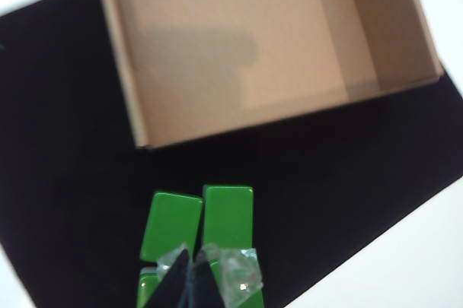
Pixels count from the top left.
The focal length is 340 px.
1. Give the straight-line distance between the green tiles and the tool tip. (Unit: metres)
Roughly 0.137 m.
